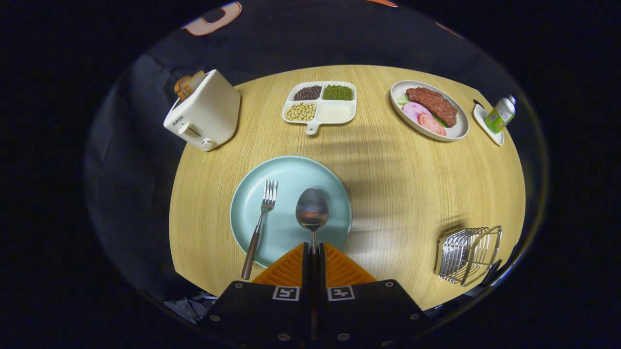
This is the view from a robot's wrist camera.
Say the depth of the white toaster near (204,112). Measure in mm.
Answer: 245 millimeters
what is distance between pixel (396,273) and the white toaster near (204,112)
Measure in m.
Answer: 0.512 meters
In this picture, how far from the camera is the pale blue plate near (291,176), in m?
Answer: 0.285 meters
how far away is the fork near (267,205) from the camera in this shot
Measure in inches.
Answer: 10.9 inches
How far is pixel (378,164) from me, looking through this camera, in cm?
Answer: 26.6 centimeters
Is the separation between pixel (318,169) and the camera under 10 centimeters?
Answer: No
